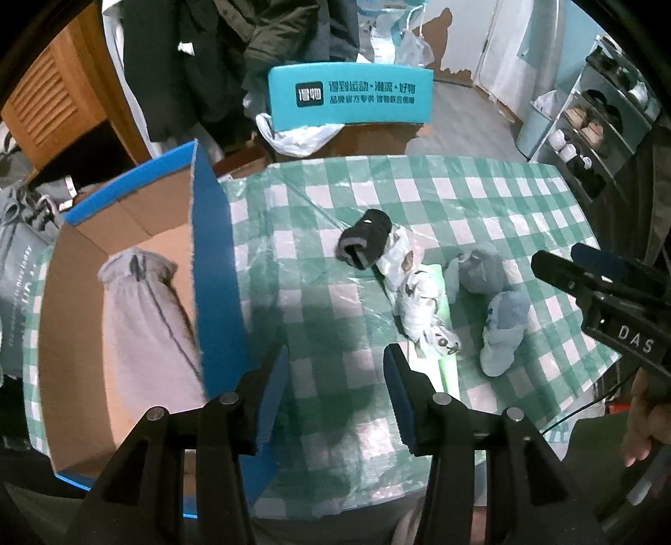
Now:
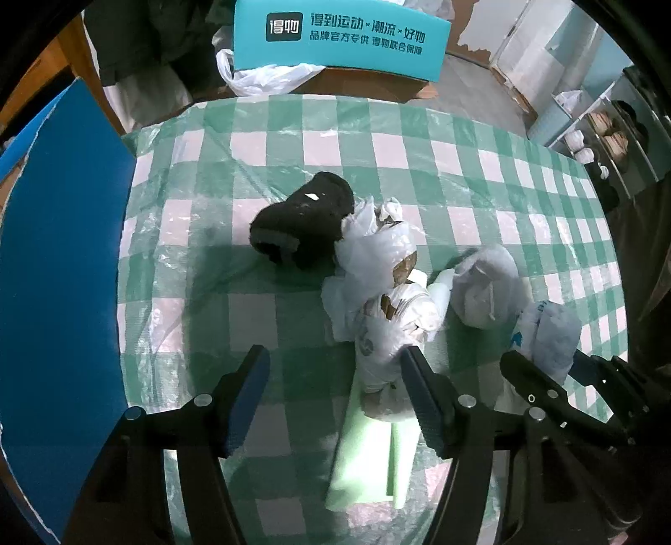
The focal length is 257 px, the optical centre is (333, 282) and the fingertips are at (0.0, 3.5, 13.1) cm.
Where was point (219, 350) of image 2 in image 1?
[327, 319]
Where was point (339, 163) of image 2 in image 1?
[378, 202]
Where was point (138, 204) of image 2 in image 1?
[245, 235]
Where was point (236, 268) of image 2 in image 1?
[330, 270]
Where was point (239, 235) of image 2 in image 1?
[327, 250]
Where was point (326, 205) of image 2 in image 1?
[377, 225]
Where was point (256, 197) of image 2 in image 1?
[332, 227]
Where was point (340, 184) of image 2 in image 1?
[382, 214]
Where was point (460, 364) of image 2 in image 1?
[474, 318]
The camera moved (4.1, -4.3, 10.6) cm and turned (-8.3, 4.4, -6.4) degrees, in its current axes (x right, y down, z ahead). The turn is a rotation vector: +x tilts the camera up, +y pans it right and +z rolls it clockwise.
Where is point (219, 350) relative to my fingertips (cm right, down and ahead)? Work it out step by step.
Match in image 1: (327, 319)
Lens distortion: too large to triangulate
Estimated depth ~ 13.8 cm
Right of the camera ~ -6.7 cm
Down from the camera ~ 4.0 cm
From the fingertips = (right, down, depth) - fingertips = (-6.7, 4.0, 13.8) - (0.0, 3.5, 13.1) = (-6.7, 0.5, 0.7) cm
Would closing now pinch that exact spot? no
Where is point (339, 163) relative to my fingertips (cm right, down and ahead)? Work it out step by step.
Match in image 1: (378, 202)
Lens distortion: too large to triangulate
Estimated depth ~ 18.7 cm
Right of the camera ~ 0.4 cm
Down from the camera ~ -9.3 cm
From the fingertips = (right, down, depth) - fingertips = (0.4, -9.3, 18.7) - (0.0, 3.5, 13.1) = (0.4, -12.8, 5.6) cm
Would closing now pinch that exact spot? no
